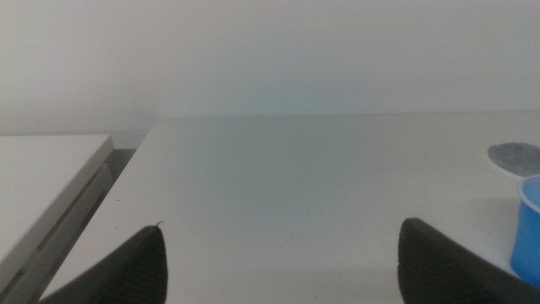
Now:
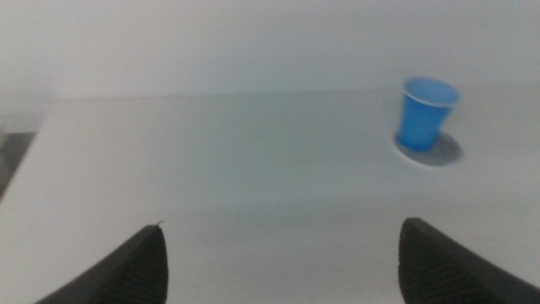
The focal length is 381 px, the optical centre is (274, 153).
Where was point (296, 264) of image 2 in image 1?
[386, 259]
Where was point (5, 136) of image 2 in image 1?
[112, 149]
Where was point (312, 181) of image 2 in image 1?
[399, 187]
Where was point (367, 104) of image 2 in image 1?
[454, 122]
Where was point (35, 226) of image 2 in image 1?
[138, 212]
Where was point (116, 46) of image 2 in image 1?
[213, 69]
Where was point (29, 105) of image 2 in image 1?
[135, 123]
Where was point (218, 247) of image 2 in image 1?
[304, 238]
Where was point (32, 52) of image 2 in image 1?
[142, 75]
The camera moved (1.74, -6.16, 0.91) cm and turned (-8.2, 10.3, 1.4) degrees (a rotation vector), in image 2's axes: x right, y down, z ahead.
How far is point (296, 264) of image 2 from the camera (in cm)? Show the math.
In image 1: (386, 259)
Lens distortion: small
Corrected for the turn = (386, 259) rotated by (8.2, -10.3, -1.4) degrees = (314, 198)
Disparity in y = 198 - 264 = -66 px
Pixels from centre = 198 - 153 = 45 px
Depth = (focal length * move down - pixels from centre * move ahead) / disparity = (381 * (-6.16) - 45 * 0.91) / (-66) = (-2346.96 - 40.95) / (-66) = -2387.91 / (-66) = 36.2 cm
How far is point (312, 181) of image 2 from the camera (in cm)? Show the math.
In image 1: (399, 187)
Lens distortion: small
Corrected for the turn = (399, 187) rotated by (8.2, -10.3, -1.4) degrees = (326, 130)
Disparity in y = 130 - 181 = -51 px
Pixels from centre = 130 - 153 = -23 px
Depth = (focal length * move down - pixels from centre * move ahead) / disparity = (381 * (-6.16) - (-23) * 0.91) / (-51) = (-2346.96 - (-20.93)) / (-51) = -2326.03 / (-51) = 45.6 cm
